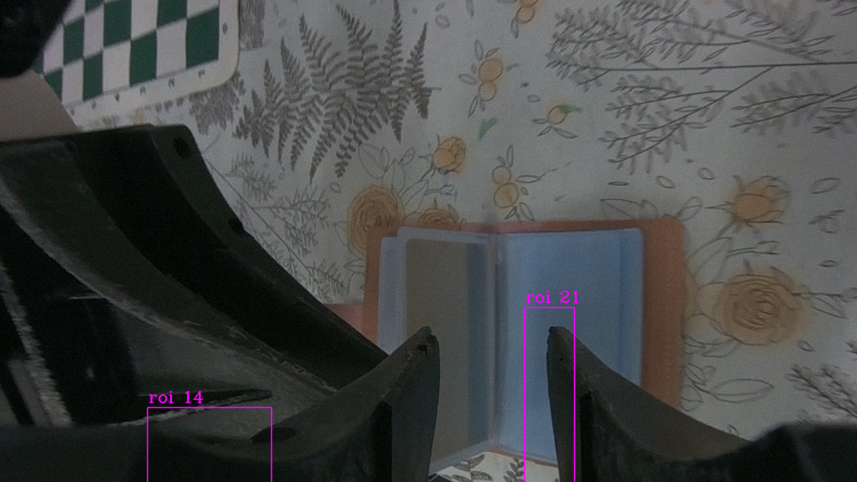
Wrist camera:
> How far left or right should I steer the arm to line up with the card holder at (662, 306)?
Looks like 7 cm to the right.
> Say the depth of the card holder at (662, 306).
Approximately 21 cm.
